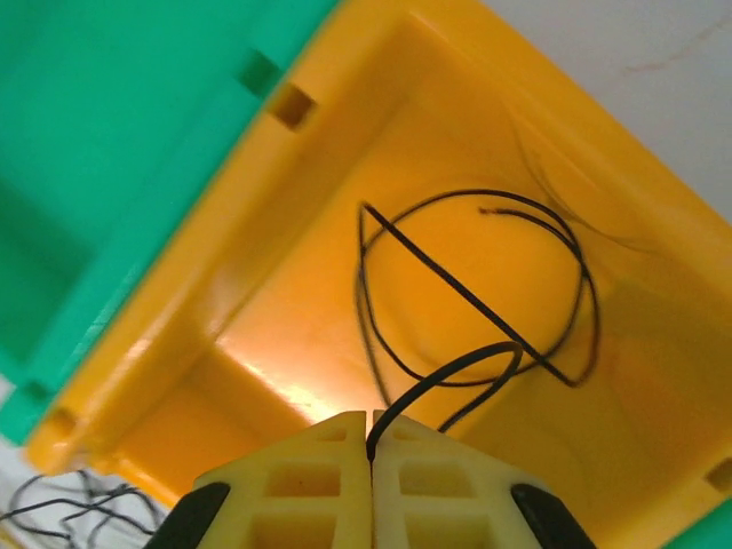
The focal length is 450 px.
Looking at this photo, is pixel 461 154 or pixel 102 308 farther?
pixel 461 154

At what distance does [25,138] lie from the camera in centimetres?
17.0

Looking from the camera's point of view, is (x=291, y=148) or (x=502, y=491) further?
(x=291, y=148)

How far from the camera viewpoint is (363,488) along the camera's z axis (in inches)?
2.48

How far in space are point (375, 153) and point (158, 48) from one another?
8.6cm

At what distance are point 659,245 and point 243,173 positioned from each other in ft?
0.27

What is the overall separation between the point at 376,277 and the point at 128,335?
0.294 ft

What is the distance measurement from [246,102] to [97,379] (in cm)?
6.9

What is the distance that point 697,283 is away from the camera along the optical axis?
87mm

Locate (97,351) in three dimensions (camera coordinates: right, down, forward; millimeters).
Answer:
(-59, 17, 99)

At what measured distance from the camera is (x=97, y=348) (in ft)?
0.32

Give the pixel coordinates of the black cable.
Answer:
[458, 366]

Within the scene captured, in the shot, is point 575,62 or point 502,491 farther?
point 575,62

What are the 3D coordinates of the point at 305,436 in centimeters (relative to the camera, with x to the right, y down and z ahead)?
(-1.0, 2.9, 7.9)

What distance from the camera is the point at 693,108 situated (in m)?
0.14

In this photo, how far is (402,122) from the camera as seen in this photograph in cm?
15.1

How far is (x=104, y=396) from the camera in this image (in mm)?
102

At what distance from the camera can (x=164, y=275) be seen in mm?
93
